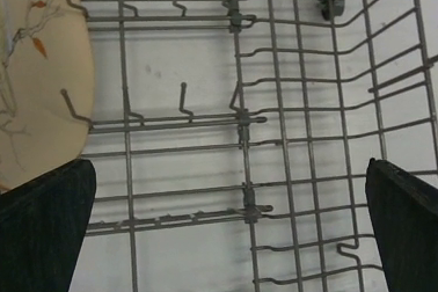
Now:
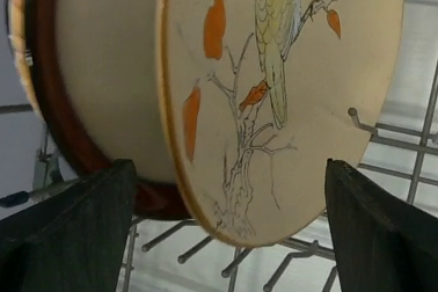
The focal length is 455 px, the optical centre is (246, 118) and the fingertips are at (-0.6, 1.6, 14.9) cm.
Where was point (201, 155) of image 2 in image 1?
out of view
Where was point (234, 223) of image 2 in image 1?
out of view
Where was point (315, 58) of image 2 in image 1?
[30, 71]
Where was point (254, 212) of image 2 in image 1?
[4, 169]
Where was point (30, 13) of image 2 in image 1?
out of view
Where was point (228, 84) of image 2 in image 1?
out of view
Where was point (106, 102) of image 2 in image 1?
out of view
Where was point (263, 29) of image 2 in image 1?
out of view
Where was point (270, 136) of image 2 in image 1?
[6, 120]
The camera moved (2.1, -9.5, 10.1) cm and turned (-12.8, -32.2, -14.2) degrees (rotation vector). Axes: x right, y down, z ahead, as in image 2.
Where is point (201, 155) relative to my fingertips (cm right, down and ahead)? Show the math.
In image 1: out of view, so can't triangulate
Depth by eye ≈ 17.7 cm
Right of the camera = (x - centre x) * depth / focal length = (201 - 246) * 17.7 / 455 = -1.8 cm
Down from the camera = (y - centre y) * depth / focal length = (155 - 118) * 17.7 / 455 = 1.4 cm
From the fingertips = (right, down, depth) - fingertips = (-1.8, 1.4, 17.7) - (-0.6, 1.6, 14.9) = (-1.2, -0.2, 2.8) cm
Between the fingers? no
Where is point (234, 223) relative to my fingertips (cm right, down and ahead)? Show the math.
In image 1: out of view, so can't triangulate
Depth by eye ≈ 19.6 cm
Right of the camera = (x - centre x) * depth / focal length = (234 - 246) * 19.6 / 455 = -0.5 cm
Down from the camera = (y - centre y) * depth / focal length = (223 - 118) * 19.6 / 455 = 4.5 cm
From the fingertips = (right, down, depth) - fingertips = (-0.5, 4.5, 19.6) - (-0.6, 1.6, 14.9) = (0.1, 2.9, 4.7) cm
Between the fingers? no
